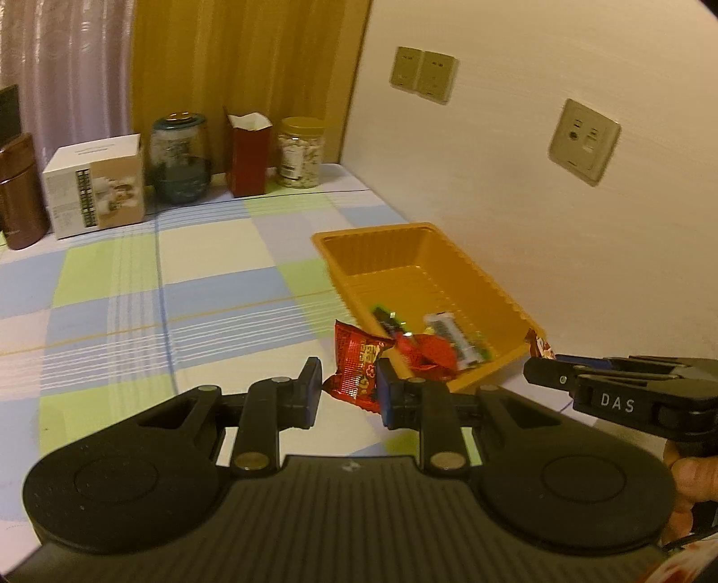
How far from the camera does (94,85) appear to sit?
0.90m

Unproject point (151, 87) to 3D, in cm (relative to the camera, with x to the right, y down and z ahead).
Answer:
(-39.2, -39.0, 49.6)

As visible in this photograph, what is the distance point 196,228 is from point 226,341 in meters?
0.26

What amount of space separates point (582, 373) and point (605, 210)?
305 millimetres

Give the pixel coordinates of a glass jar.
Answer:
(179, 157)

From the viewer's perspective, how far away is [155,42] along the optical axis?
0.44 metres

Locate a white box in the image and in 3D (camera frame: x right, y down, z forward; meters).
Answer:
(96, 184), at (-0.424, -0.168, 0.428)

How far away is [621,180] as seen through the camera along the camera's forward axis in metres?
0.30

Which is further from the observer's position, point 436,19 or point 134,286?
point 436,19

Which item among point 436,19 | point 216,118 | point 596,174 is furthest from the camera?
point 216,118

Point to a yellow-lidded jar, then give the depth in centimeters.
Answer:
[300, 152], 64.8 centimeters

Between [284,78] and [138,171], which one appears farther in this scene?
[284,78]

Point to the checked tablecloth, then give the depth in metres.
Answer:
[134,292], 0.400 metres

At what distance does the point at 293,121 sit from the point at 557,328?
62.4cm

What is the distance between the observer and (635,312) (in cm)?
31.1

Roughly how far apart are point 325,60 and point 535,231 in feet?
1.91

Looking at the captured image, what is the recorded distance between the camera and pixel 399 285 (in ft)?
1.65

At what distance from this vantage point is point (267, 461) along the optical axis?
0.06 metres

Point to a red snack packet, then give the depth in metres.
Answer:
(356,366), 0.157 metres

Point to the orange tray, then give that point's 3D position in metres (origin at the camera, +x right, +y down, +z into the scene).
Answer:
(502, 300), at (0.206, 0.022, 0.423)

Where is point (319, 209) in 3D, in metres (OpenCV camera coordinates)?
(-0.060, -0.146, 0.647)

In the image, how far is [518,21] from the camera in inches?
13.18

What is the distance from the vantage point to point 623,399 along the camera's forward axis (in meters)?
0.11
